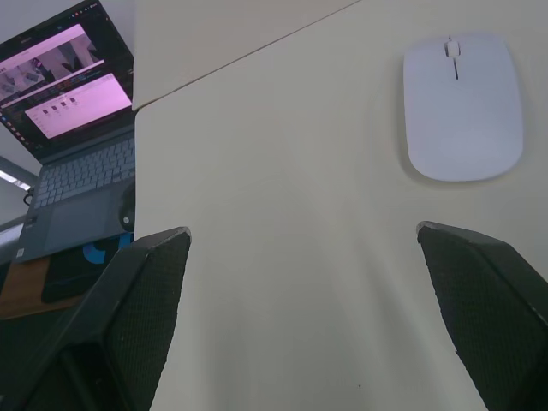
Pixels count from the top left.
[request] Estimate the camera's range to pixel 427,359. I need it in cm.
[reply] 13.9 cm
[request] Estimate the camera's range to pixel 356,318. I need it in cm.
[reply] 16.0 cm
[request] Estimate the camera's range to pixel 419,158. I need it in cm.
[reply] 18.9 cm
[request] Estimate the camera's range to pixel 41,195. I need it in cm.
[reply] 73.2 cm
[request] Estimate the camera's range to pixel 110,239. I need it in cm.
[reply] 58.2 cm
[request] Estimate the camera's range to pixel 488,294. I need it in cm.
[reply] 6.8 cm
